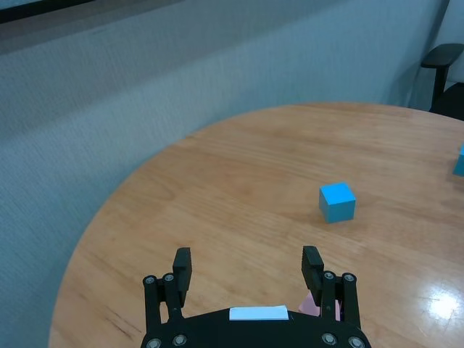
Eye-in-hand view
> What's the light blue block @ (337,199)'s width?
42 mm
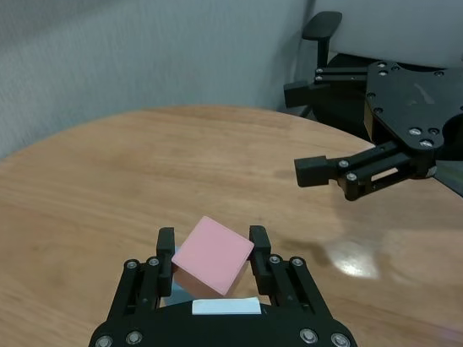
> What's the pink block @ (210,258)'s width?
30 mm
